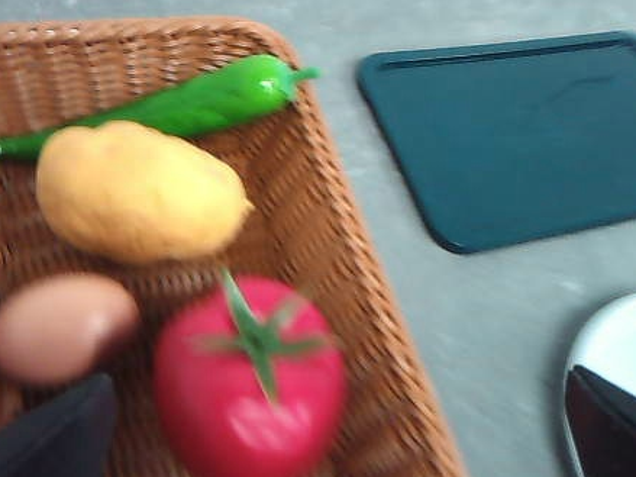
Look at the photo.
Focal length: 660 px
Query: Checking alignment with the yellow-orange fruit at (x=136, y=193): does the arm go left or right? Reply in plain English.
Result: The lateral correction needed for the yellow-orange fruit at (x=136, y=193) is to the left.
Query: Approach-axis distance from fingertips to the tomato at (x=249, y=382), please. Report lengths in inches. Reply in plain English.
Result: Ignoring sideways offset, the tomato at (x=249, y=382) is ahead of the fingertips along the tool axis by 4.1 inches.
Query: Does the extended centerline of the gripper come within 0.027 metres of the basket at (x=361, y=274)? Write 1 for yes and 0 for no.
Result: 0
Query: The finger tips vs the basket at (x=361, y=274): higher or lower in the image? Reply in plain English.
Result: In the image, the finger tips appear lower than the basket at (x=361, y=274).
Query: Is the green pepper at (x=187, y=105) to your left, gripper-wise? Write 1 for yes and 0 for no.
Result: 1
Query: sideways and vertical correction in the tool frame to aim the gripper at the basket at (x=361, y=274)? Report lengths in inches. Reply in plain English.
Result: The alignment correction needed for the basket at (x=361, y=274) in the end effector's frame is 0.3 inches right and 2.1 inches down.
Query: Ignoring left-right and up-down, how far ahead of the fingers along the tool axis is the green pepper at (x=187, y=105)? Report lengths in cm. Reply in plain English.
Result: The remaining forward travel before the fingers are even with the green pepper at (x=187, y=105) is 23.6 centimetres.
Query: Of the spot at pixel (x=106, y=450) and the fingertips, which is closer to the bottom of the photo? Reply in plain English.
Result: The spot at pixel (x=106, y=450) is closer to the bottom edge than the fingertips.
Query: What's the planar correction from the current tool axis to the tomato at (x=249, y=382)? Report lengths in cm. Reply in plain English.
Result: The in-plane displacement from the gripper axis to the tomato at (x=249, y=382) amounts to 3.5 centimetres left and 6.8 centimetres down.
